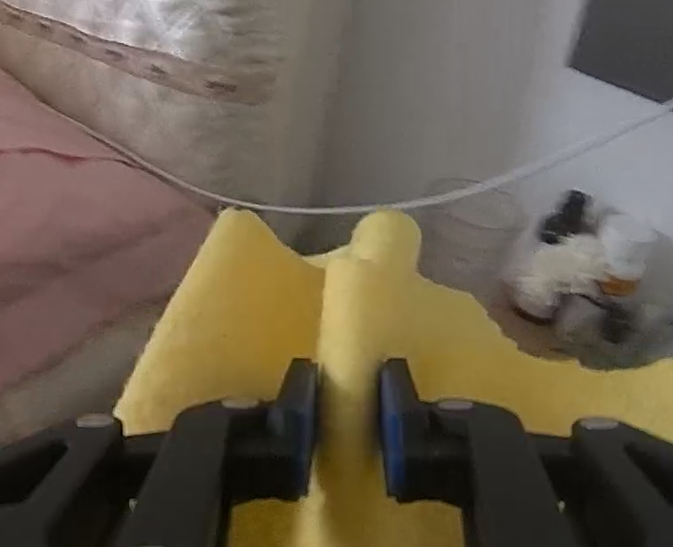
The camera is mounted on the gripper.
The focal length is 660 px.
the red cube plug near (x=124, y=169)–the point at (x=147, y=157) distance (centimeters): Not in frame.
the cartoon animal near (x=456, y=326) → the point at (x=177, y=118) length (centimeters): Not visible.
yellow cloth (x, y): (x=274, y=322)
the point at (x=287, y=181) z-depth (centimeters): 60
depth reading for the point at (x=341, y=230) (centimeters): 65
